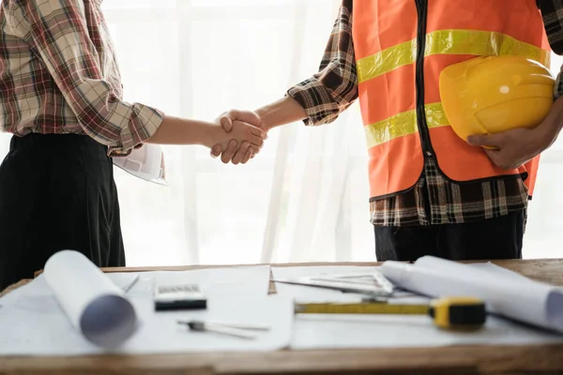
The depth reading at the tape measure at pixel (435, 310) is 1.26 m.
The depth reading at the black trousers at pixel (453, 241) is 2.00 m.
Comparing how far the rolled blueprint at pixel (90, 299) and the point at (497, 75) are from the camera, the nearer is the rolled blueprint at pixel (90, 299).
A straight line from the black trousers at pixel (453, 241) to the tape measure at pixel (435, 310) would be 0.77 m long.
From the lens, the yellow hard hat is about 1.85 m away.
